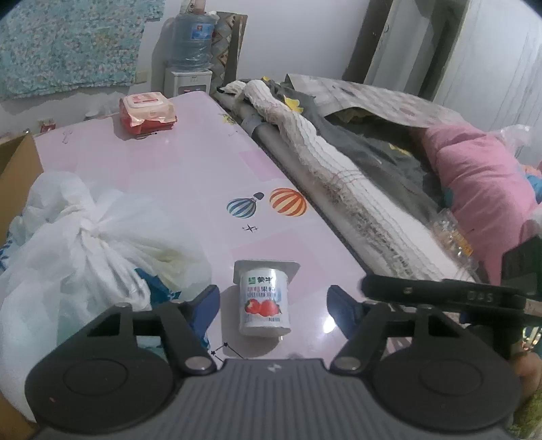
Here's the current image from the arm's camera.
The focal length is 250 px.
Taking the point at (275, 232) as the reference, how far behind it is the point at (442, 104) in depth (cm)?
144.9 cm.
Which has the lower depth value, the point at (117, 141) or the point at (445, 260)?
The point at (445, 260).
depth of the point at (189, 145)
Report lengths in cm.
43.6 cm.
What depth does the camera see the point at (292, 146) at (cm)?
43.1 cm.
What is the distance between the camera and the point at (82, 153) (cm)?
37.3 cm.
